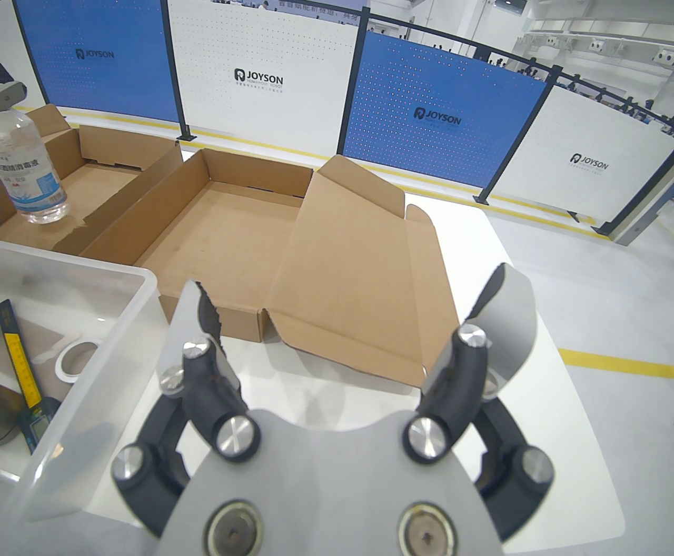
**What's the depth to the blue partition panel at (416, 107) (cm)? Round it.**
200 cm from the camera.

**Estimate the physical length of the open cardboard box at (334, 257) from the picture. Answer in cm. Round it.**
I'd put the open cardboard box at (334, 257) at 48 cm.

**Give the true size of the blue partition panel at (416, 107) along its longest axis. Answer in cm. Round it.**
Around 139 cm long.

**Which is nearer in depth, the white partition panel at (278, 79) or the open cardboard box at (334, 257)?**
The open cardboard box is closer.

